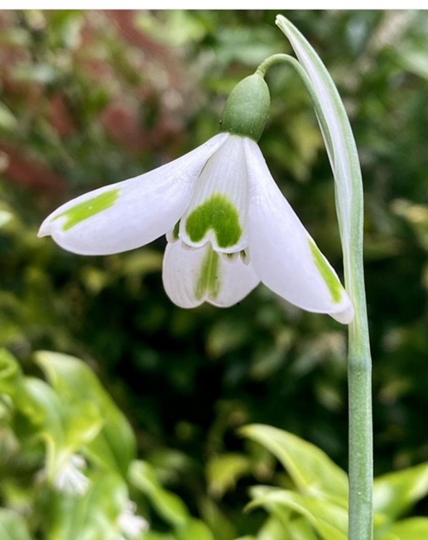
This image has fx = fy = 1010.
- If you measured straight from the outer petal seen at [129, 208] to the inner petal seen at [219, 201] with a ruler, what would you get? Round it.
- 1 cm
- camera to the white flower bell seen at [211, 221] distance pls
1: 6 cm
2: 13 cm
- 2
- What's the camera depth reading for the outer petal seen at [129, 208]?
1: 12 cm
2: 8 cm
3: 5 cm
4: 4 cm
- 1
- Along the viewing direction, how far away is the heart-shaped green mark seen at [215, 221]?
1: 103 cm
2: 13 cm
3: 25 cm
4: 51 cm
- 2
